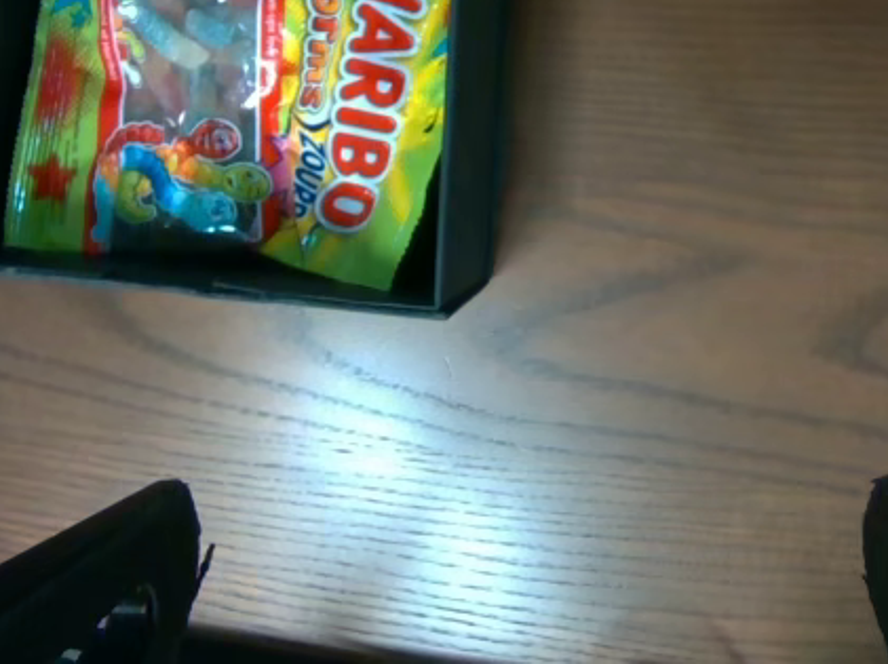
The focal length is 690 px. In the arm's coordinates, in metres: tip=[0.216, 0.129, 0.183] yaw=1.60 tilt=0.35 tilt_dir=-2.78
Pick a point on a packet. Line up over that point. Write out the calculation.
Packet: at (235, 106)
Where the gripper would land: (579, 317)
Error right in the picture ~ -0.137 m
Error up in the picture ~ 0.086 m
Picture right, in the arm's axes = (cos(yaw), sin(yaw)) = (cos(1.60), sin(1.60)) = (-0.029, 1.000)
Picture up, in the arm's axes = (-sin(yaw), cos(yaw)) = (-1.000, -0.029)
Move = error right * picture right + error up * picture up = -0.137 * (-0.029, 1.000) + 0.086 * (-1.000, -0.029) = (-0.082, -0.139) m
Goal = tip + move = (0.216, 0.129) + (-0.082, -0.139) = (0.134, -0.010) m
Length of the move = sqrt((-0.082)**2 + (-0.139)**2) = 0.161 m
Already lined up (within 0.02 m)? 0.161 >= 0.02, so no
